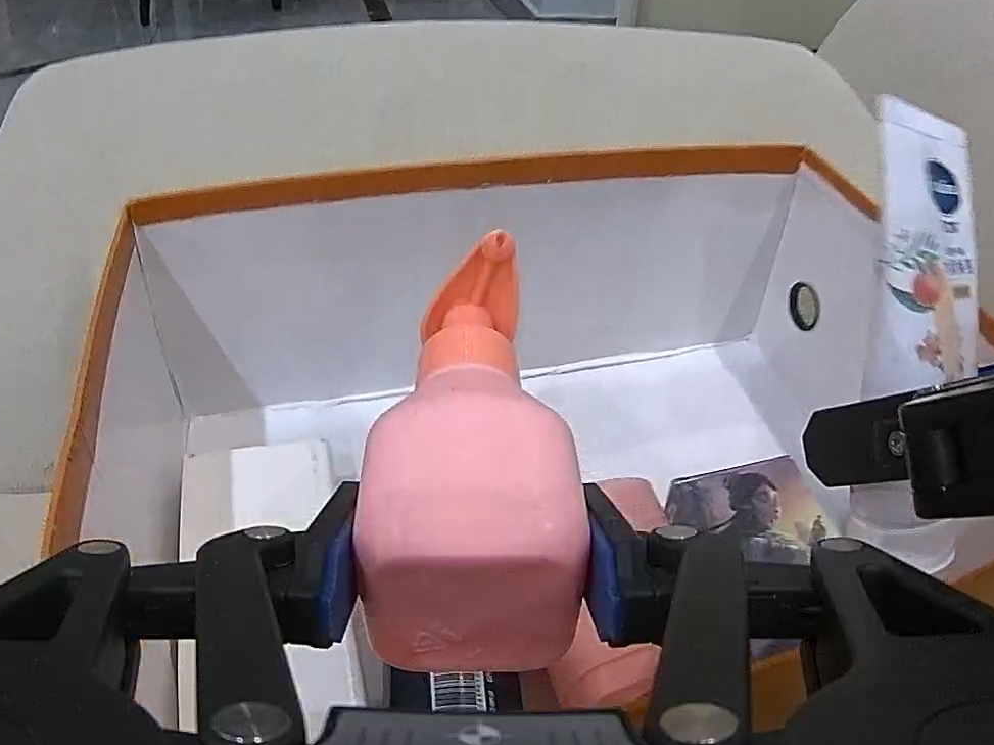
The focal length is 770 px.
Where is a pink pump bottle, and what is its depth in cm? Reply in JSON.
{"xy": [468, 506], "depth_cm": 11.7}
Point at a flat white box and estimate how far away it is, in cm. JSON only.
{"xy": [269, 484], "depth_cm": 26.4}
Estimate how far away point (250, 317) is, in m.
0.31
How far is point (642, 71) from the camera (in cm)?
46.3
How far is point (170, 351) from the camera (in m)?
0.30
